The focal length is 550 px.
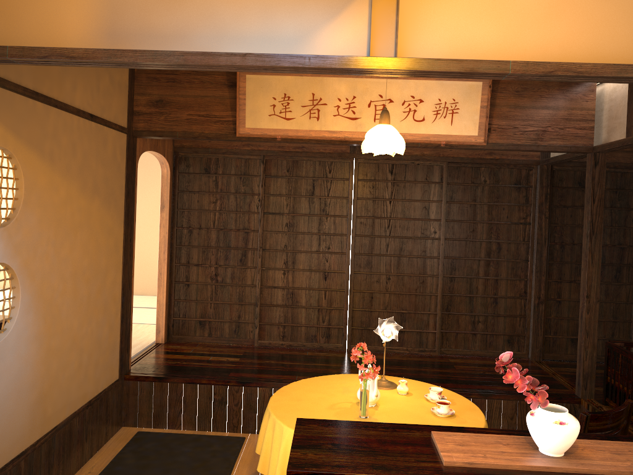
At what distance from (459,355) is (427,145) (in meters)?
2.43

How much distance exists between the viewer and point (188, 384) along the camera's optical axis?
4586 mm

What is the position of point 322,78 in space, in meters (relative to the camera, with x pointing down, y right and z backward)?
(-1.15, 0.05, -4.41)

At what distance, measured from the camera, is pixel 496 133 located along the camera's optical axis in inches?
176

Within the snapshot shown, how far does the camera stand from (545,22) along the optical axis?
222 centimetres

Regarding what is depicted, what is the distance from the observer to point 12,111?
2897 mm

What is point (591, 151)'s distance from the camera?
4.43 metres

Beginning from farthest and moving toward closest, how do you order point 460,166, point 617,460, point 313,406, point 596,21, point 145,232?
point 145,232, point 460,166, point 313,406, point 596,21, point 617,460

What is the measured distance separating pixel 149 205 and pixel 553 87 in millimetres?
6295

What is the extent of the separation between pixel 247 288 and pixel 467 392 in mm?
2457

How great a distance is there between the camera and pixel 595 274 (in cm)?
445

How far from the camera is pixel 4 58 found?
2.21m

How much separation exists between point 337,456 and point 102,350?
108 inches

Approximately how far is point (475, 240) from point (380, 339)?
142cm

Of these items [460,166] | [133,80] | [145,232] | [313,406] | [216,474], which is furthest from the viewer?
[145,232]

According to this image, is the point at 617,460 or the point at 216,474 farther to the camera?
the point at 216,474

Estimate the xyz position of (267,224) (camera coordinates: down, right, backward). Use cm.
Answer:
(3, -51, -573)

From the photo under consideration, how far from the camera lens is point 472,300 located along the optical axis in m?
5.71

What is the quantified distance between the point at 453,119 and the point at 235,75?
1.82 metres

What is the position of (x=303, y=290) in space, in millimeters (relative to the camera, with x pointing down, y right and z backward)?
(718, -132, -5727)

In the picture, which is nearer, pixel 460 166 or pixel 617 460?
pixel 617 460

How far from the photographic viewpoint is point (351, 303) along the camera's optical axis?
5691mm

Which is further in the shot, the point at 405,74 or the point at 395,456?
the point at 405,74
